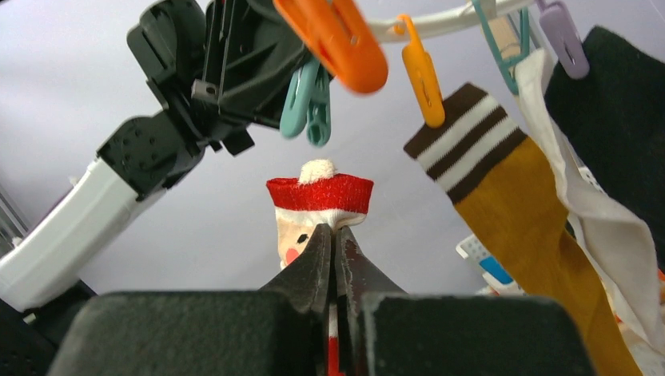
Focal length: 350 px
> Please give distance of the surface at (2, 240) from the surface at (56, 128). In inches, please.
8.8 inches
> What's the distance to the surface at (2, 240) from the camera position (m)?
0.626 metres
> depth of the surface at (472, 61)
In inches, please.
27.0 inches
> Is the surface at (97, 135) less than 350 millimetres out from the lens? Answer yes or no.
No
